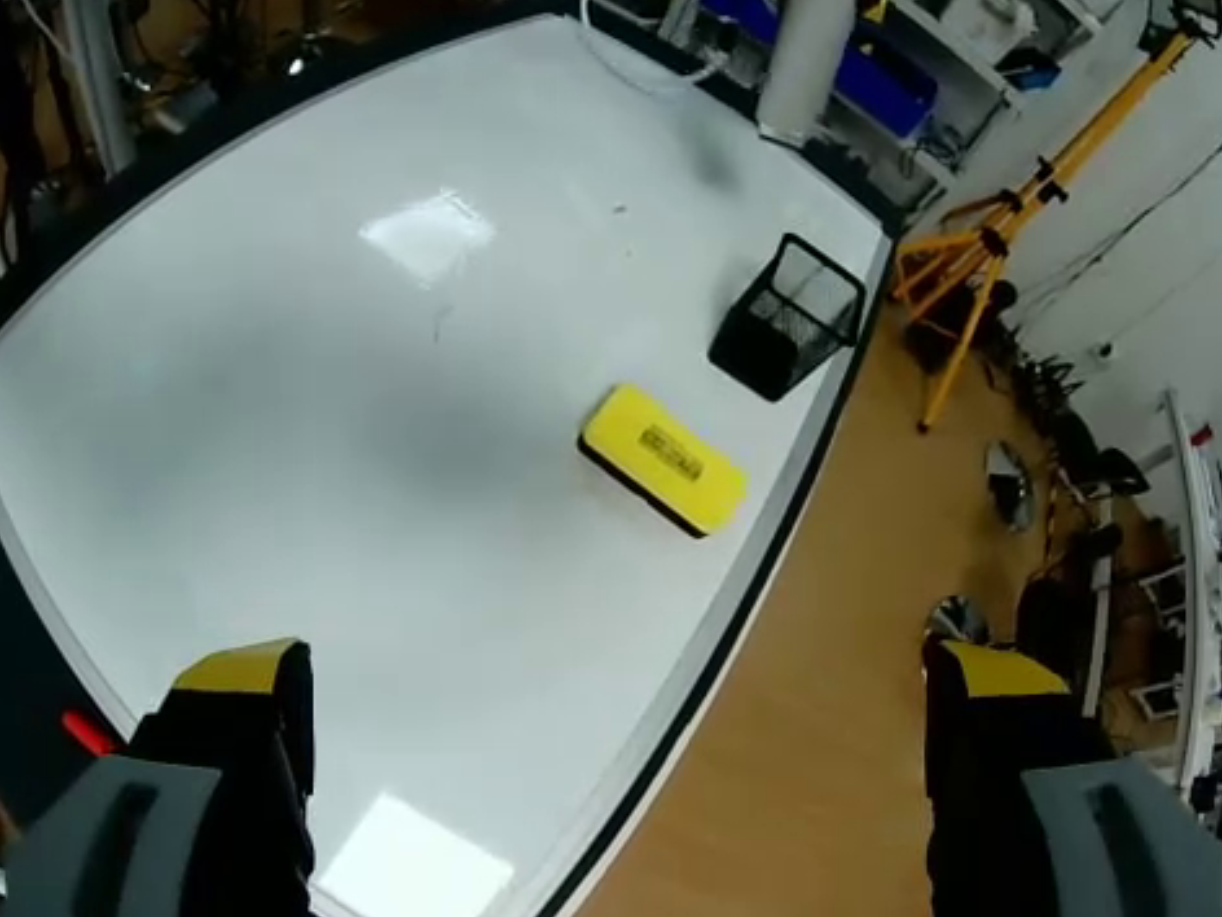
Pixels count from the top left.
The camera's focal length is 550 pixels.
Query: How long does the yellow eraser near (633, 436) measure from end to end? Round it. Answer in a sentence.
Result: Tip to tip, the yellow eraser near (633, 436) measures about 0.11 meters.
